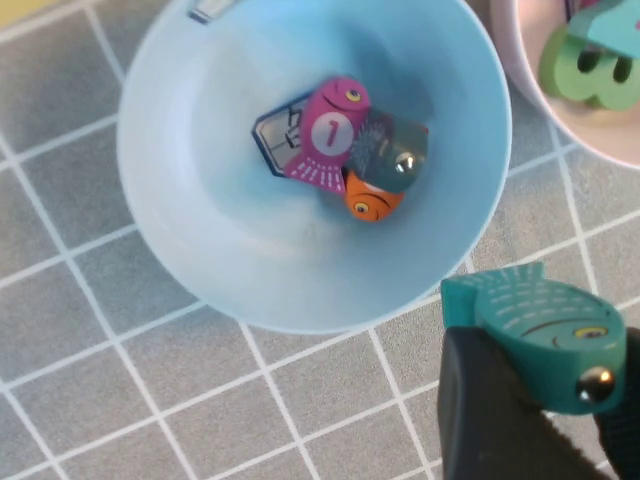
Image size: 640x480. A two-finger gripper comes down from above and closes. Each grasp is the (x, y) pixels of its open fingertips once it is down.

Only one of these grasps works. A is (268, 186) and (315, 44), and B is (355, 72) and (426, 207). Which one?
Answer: B

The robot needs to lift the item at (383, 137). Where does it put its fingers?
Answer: [[329, 236], [413, 52]]

